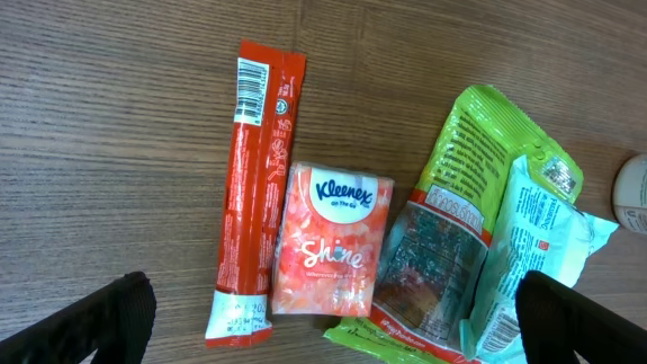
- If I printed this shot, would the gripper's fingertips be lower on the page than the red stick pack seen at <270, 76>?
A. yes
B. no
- A
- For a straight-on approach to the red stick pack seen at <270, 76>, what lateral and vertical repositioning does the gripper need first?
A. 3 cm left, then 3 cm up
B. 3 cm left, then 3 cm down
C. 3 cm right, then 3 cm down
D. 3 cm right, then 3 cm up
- A
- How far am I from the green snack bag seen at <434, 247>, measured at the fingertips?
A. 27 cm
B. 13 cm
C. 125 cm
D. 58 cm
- B
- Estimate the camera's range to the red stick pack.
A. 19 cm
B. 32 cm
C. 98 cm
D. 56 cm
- A
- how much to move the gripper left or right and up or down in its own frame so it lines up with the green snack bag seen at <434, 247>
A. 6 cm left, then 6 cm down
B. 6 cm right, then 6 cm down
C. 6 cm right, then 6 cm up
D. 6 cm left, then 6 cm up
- B
